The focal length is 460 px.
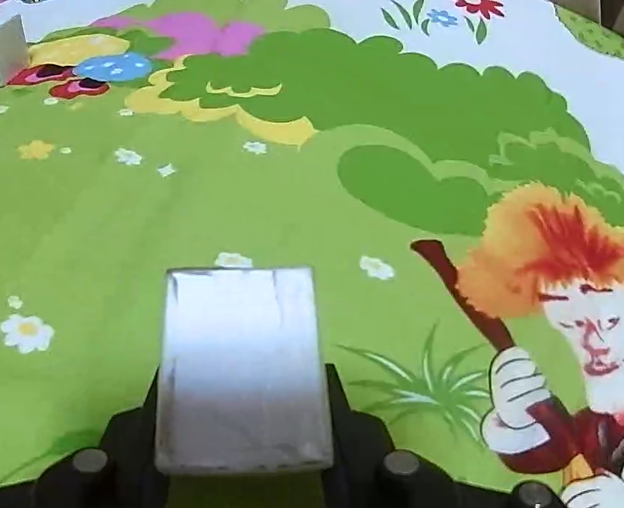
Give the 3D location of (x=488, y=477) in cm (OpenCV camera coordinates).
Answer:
(5.4, 6.4, 11.5)

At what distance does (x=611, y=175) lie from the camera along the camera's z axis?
22.0 cm

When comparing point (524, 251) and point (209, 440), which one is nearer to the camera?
point (209, 440)

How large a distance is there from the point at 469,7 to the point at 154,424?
332 millimetres

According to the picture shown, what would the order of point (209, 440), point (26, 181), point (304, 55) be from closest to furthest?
point (209, 440), point (26, 181), point (304, 55)

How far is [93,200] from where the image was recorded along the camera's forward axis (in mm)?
169

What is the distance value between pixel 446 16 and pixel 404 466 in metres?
0.302

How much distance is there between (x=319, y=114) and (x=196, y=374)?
17.3cm

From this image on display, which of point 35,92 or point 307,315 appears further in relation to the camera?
point 35,92

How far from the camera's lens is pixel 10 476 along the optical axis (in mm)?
95

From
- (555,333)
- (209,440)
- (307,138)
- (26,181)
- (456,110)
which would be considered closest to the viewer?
(209,440)

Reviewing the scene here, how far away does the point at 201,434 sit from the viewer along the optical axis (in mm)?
78

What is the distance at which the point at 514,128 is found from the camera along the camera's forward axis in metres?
0.232

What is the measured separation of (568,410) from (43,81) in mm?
319

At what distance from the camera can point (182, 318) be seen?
0.091 m

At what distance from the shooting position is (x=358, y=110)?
0.231 metres

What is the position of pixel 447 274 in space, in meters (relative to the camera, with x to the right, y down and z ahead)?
(0.051, 0.007, 0.165)

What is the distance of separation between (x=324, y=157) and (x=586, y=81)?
0.214 metres

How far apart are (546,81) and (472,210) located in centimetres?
14.7

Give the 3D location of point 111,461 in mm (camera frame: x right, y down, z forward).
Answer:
(-36, 39, 72)

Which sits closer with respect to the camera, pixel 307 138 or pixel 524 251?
pixel 524 251

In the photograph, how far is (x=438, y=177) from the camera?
201 millimetres

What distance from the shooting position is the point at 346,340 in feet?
0.464
